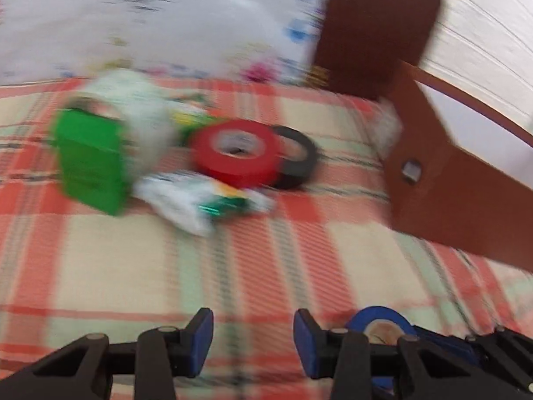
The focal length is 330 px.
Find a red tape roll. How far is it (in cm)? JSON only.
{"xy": [239, 152], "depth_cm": 25.3}
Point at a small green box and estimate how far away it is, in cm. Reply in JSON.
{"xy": [89, 143], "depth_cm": 18.2}
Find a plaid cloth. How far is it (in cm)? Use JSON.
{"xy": [18, 269], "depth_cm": 17.8}
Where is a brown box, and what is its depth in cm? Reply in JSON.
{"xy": [475, 184], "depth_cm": 21.7}
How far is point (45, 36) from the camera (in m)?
0.298
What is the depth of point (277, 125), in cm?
31.3
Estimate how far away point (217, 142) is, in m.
0.256
